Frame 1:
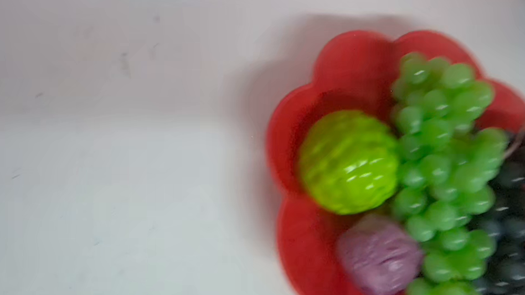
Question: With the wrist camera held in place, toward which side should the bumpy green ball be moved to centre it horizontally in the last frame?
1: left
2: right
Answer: 1

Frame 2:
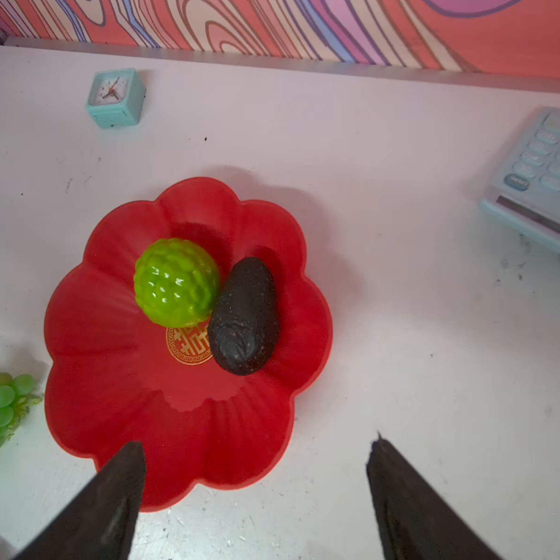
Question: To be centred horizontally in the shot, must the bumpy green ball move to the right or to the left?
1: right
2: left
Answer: 1

